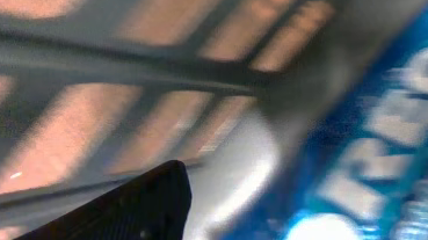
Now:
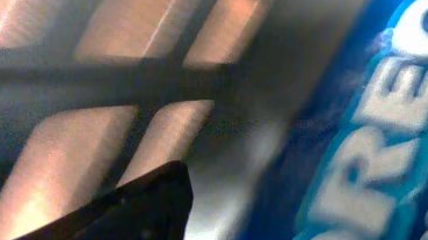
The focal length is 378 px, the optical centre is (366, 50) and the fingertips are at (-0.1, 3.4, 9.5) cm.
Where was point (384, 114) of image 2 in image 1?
[388, 131]
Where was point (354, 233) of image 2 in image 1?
[348, 217]
